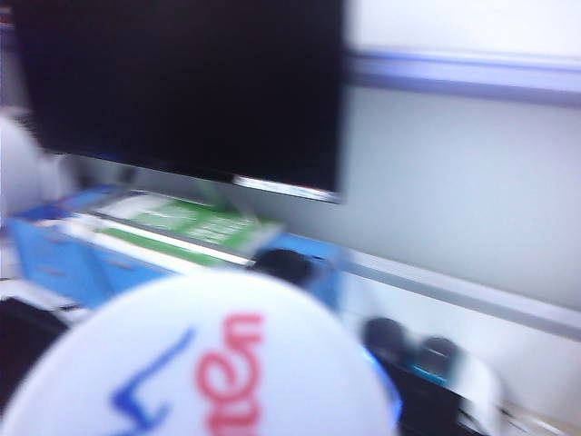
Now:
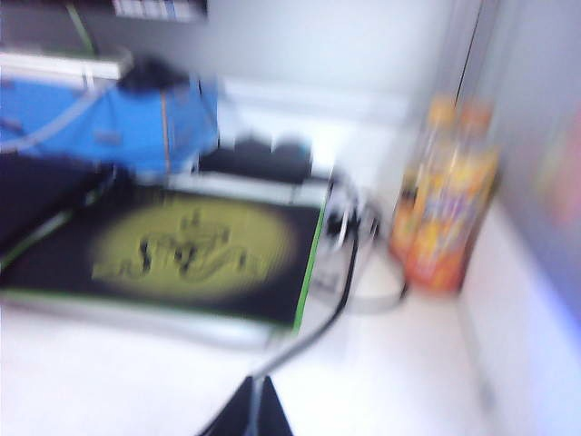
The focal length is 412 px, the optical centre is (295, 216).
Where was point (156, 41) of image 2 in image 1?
[286, 205]
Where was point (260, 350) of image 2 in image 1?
out of view
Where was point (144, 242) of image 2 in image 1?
out of view
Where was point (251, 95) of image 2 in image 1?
[388, 276]
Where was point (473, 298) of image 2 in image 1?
out of view
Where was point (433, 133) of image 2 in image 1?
out of view
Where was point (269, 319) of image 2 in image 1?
out of view
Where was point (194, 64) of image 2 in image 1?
[325, 232]
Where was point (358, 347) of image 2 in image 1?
out of view
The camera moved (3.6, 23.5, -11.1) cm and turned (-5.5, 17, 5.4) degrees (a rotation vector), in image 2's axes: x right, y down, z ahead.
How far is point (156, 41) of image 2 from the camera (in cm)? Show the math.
In image 1: (286, 205)
Lens distortion: small
Corrected for the turn = (286, 205) rotated by (5.5, -17, -5.4) degrees = (156, 170)
Parallax in y = 170 − 41 = 129 px
Pixels from centre = 170 − 216 = -46 px
Depth = (focal length × move down − pixels from centre × move ahead) / parallax = (412 × 23.5 − (-46) × (-11.1)) / 129 = (9682 − 510.6) / 129 = 9171.4 / 129 = 71.1 cm
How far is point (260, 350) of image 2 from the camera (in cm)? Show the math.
In image 1: out of view, so can't triangulate
Depth ≈ 39.6 cm
